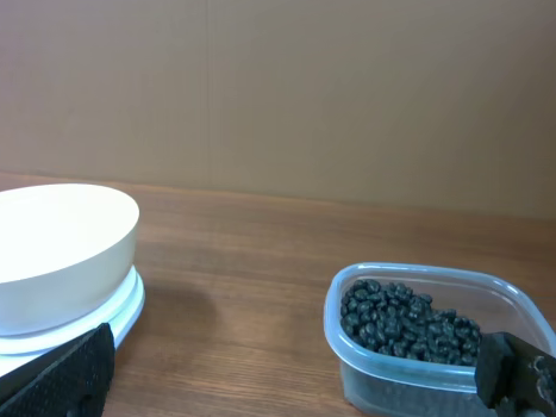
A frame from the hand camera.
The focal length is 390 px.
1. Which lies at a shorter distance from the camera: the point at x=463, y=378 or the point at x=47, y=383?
the point at x=47, y=383
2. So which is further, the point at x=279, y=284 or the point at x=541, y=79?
the point at x=541, y=79
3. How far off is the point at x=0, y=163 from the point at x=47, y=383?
30.9 in
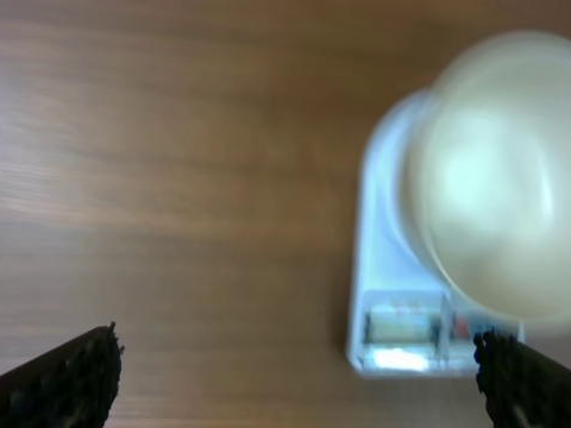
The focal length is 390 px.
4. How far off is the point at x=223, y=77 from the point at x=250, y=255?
5.2 in
